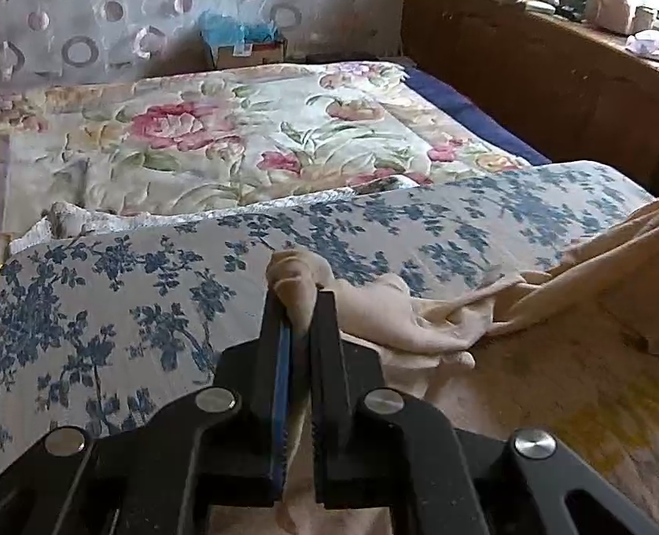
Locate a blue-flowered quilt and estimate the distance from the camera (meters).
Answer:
[171, 282], 0.327 meters

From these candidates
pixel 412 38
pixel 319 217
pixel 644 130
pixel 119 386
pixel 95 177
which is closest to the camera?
pixel 119 386

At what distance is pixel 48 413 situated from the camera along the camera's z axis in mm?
234

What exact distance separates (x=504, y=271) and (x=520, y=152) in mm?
886

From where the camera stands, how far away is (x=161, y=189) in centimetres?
86.4

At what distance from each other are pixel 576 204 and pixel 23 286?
0.502m

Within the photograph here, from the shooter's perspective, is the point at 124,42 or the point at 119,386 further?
the point at 124,42

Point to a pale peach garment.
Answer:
[613,274]

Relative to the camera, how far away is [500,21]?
1.632m

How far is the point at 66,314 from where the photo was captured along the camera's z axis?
292mm

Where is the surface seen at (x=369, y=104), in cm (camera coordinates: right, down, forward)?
(11.2, -43.2, 125.1)

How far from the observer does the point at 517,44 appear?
159.6cm

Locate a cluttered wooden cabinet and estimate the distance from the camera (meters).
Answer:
(587, 54), 1.354 meters

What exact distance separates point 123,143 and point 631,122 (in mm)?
1482

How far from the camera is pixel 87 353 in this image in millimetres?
271

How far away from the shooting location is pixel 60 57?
159.8cm

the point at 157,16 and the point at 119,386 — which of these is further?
the point at 157,16

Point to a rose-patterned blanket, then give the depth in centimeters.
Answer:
(234, 131), 106.9 centimeters

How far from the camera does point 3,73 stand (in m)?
1.525

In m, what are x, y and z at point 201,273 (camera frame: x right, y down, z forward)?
(-0.090, 0.006, 0.337)

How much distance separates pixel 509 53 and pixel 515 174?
144.6cm
